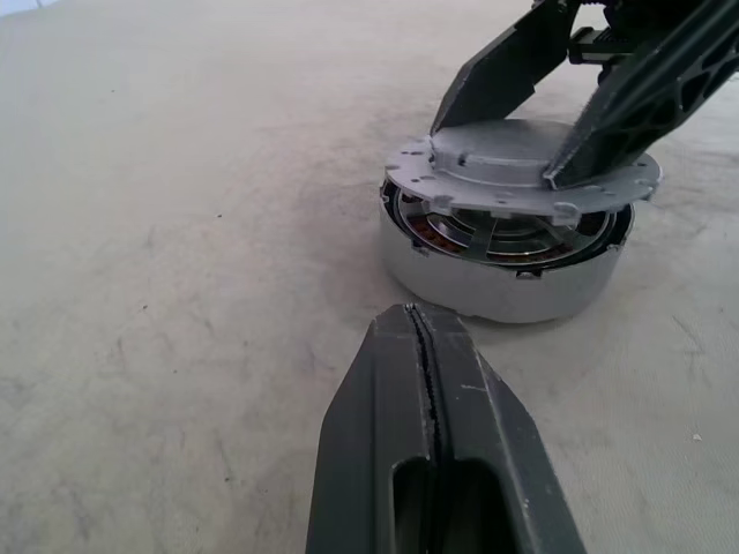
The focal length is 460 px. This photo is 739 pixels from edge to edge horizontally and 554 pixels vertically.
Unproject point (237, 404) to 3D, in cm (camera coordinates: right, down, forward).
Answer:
(-3.5, 3.4, 12.3)

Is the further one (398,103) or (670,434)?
(398,103)

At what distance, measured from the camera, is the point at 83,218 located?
0.19 metres

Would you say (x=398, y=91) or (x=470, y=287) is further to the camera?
(x=398, y=91)

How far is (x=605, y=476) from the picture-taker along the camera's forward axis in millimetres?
105

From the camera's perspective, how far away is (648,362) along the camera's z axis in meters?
0.13

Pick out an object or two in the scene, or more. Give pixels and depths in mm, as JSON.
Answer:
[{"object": "lid", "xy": [525, 173], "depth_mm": 136}, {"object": "housing", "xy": [497, 271], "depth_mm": 125}]

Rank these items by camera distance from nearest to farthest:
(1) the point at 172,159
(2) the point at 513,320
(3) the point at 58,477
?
(3) the point at 58,477
(2) the point at 513,320
(1) the point at 172,159

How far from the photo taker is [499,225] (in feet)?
0.45

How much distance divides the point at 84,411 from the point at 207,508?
0.05 metres

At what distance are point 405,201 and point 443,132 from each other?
0.135 feet

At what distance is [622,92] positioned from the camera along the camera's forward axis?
0.405 ft

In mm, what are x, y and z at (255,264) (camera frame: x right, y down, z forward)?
(-41, -5, 166)

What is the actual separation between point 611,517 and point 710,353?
0.06 meters

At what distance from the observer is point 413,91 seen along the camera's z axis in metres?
0.28

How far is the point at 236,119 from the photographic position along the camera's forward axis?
0.26 meters

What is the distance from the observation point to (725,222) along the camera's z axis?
0.18 meters

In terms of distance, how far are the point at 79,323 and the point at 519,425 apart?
143 mm
